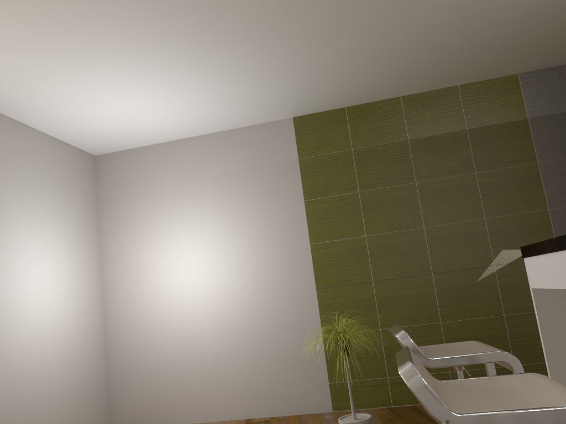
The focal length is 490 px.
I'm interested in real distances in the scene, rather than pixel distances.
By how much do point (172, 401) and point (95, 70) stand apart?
3.03 metres

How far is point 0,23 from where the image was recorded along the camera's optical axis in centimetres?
277

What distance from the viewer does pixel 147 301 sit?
15.8ft

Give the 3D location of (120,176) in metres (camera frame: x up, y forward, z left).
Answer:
(0.37, 5.07, 1.68)

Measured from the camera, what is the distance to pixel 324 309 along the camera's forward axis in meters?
4.46

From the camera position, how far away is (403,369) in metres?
1.14

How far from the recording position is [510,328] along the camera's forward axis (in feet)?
13.5

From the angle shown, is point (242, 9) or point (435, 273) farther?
point (435, 273)

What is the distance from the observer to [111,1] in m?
2.70

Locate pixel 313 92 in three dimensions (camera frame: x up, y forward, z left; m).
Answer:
(1.04, 4.26, -0.26)

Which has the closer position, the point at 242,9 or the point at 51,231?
the point at 242,9

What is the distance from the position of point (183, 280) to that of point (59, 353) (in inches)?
48.6

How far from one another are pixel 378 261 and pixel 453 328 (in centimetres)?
84

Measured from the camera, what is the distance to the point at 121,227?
499cm

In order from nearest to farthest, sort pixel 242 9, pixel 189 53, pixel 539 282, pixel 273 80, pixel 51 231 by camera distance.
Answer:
pixel 539 282
pixel 242 9
pixel 189 53
pixel 273 80
pixel 51 231

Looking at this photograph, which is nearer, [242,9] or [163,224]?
[242,9]

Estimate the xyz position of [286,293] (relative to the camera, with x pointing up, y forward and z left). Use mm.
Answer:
(-757, 4550, -33)

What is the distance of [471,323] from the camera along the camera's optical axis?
4.20 meters

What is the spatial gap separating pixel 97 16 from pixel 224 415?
11.4 ft

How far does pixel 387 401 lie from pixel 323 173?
2.11 m

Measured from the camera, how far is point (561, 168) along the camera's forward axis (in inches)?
167

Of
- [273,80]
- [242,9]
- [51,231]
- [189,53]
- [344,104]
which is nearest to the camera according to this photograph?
[242,9]

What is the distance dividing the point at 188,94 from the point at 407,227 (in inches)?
87.5
